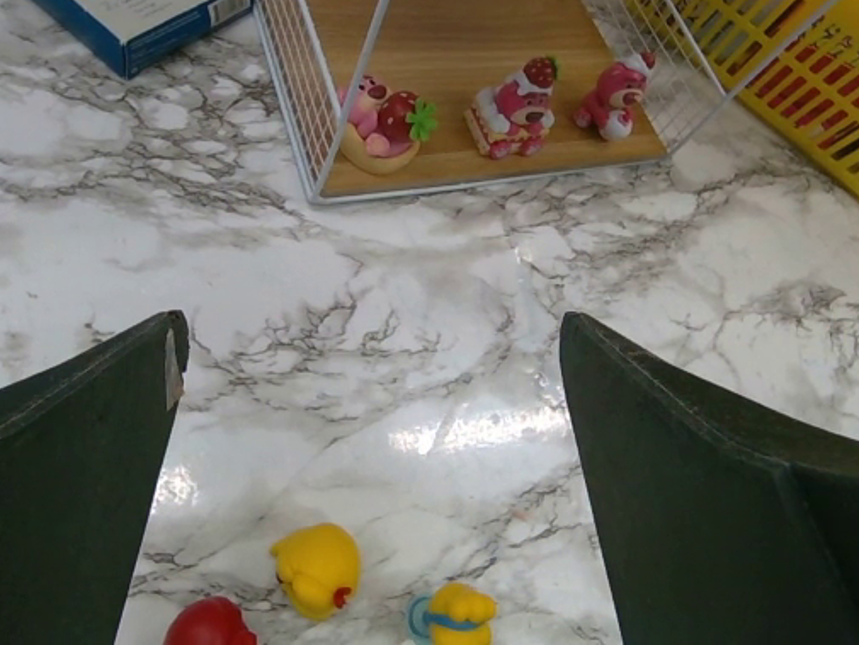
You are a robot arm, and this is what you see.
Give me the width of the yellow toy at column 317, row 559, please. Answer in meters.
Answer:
Something like 0.035 m.
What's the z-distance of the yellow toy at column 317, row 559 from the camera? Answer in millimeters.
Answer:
I'd say 283 mm.
